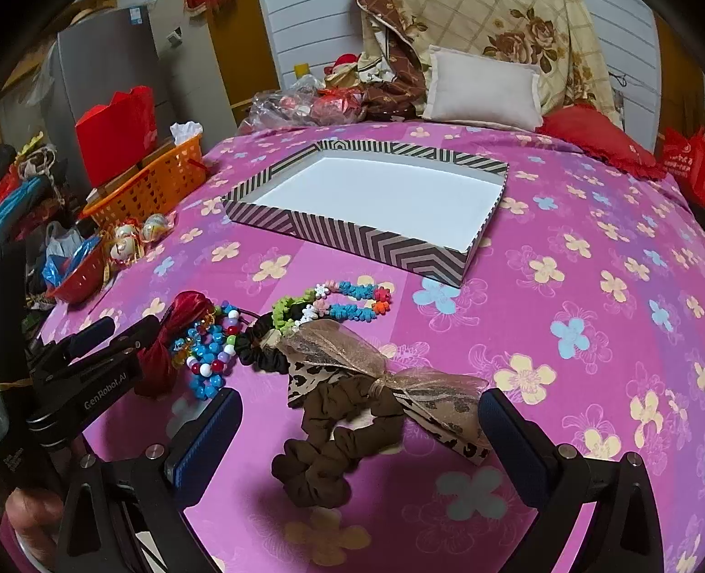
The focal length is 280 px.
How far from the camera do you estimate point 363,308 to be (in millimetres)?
211

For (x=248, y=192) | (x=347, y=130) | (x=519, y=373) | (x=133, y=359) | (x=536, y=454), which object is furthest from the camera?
(x=347, y=130)

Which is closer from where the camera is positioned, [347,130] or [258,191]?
[258,191]

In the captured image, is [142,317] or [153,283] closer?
[142,317]

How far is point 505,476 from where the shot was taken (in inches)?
4.41

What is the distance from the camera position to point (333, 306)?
8.35 inches

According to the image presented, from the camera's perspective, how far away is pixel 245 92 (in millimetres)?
1118

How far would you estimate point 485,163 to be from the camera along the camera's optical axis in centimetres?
32.8

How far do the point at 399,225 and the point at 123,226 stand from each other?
475mm

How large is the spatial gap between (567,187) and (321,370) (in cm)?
45.4

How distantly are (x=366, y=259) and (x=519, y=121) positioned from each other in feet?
2.711

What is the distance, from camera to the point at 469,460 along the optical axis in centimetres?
12.4

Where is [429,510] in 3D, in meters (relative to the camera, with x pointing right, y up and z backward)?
(0.041, -0.116, -0.109)

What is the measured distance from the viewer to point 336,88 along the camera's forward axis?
2.856ft

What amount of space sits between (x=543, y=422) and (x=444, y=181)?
1.046 feet

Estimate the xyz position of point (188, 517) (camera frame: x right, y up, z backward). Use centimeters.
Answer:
(-10.9, -14.7, -11.2)

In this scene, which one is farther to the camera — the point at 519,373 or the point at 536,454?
the point at 519,373

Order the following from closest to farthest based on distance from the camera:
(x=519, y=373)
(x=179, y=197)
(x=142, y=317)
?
(x=519, y=373)
(x=142, y=317)
(x=179, y=197)

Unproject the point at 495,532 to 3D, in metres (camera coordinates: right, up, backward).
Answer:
(0.076, -0.127, -0.090)

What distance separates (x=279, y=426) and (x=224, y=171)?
628 mm

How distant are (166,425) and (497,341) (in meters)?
0.258

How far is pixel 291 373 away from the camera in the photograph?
0.576ft

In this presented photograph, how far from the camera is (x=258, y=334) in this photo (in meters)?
0.196
